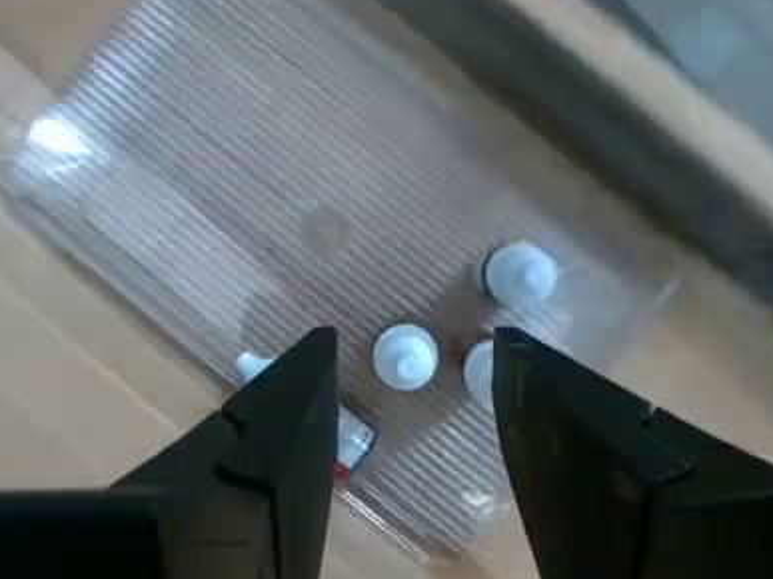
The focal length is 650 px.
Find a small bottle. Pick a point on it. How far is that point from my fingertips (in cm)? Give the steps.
Where the fingertips would meet: pixel (416, 352), depth: about 10.9 cm
Small bottle: pixel (404, 352), depth: about 21.2 cm
Forward = object depth - fingertip depth = 21.2 - 10.9 = 10.3 cm
Right of the fingertips: about 0.6 cm
Down from the fingertips: about 1.7 cm
Total distance = sqrt(forward^2 + right^2 + down^2) = sqrt(10.3^2 + 0.6^2 + 1.7^2) = 10.5 cm
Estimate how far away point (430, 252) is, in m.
0.214
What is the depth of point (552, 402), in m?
0.078
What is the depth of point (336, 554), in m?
0.210
